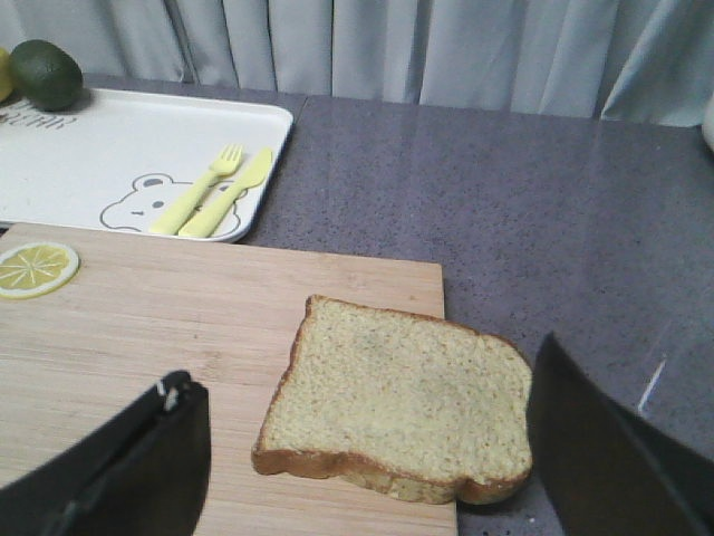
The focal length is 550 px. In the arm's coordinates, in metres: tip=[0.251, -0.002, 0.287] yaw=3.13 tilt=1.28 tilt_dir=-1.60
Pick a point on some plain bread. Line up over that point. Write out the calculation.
Plain bread: at (401, 403)
Going straight down, the gripper lands: below the picture
Error right in the picture ≈ 0.025 m
Error up in the picture ≈ 0.113 m
Picture right, in the arm's axes = (cos(yaw), sin(yaw)) = (cos(3.13), sin(3.13)) = (-1.000, 0.012)
Picture up, in the arm's axes = (-sin(yaw), cos(yaw)) = (-0.012, -1.000)
Move = error right · picture right + error up · picture up = 0.025 · (-1.000, 0.012) + 0.113 · (-0.012, -1.000) = (-0.026, -0.113) m
Target = tip + move = (0.251, -0.002) + (-0.026, -0.113) = (0.225, -0.115) m
Distance to move = √((-0.026)² + (-0.113)²) = 0.116 m
Lined up before the move (within 0.02 m)? 0.116 ≥ 0.02, so no
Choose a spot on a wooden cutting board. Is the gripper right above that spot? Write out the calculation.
Wooden cutting board: at (167, 335)
Going straight down, the gripper lands: below the picture
Error right in the picture ≈ -0.116 m
Error up in the picture ≈ 0.171 m
Picture right, in the arm's axes = (cos(yaw), sin(yaw)) = (cos(3.13), sin(3.13)) = (-1.000, 0.012)
Picture up, in the arm's axes = (-sin(yaw), cos(yaw)) = (-0.012, -1.000)
Move = error right · picture right + error up · picture up = -0.116 · (-1.000, 0.012) + 0.171 · (-0.012, -1.000) = (0.114, -0.172) m
Target = tip + move = (0.251, -0.002) + (0.114, -0.172) = (0.365, -0.174) m
Distance to move = √(0.114² + (-0.172)²) = 0.206 m
Lined up (within 0.02 m)? 0.206 ≥ 0.02, so no
